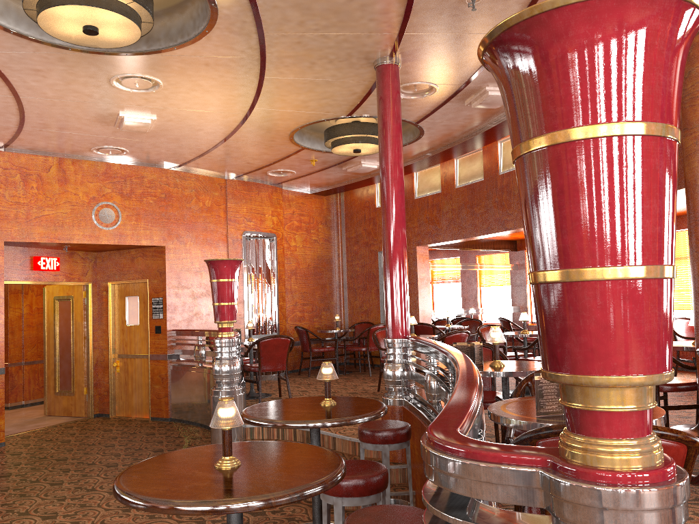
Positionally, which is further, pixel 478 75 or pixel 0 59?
pixel 478 75

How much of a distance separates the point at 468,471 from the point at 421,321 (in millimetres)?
8879

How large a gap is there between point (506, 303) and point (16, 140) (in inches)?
332

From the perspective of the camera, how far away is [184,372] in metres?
8.24

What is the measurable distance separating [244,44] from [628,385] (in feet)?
14.5

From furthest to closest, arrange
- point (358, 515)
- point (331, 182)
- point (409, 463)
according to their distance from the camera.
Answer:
point (331, 182)
point (409, 463)
point (358, 515)

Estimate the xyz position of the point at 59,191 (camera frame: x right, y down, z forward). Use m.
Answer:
(-3.72, -1.01, 7.75)

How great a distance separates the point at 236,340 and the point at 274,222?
446 cm

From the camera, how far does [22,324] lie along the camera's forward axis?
10.2 meters

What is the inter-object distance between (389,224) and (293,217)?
18.9 feet

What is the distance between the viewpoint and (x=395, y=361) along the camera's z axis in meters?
4.93

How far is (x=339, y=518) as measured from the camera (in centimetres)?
279

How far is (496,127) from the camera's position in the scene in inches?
281

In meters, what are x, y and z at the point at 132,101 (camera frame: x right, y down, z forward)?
(-2.13, -1.66, 5.94)

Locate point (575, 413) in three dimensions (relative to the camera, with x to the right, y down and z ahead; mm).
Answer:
(390, 246, 1044)

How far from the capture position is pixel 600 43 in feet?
3.12

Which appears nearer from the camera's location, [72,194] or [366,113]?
[366,113]

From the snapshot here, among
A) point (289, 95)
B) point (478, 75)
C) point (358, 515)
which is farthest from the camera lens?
point (289, 95)

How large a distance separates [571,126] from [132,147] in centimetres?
741

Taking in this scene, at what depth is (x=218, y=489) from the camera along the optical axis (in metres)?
1.99

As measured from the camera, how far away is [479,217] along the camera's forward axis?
28.6ft

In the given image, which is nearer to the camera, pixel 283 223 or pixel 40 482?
pixel 40 482

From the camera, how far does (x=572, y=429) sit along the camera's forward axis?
106 centimetres
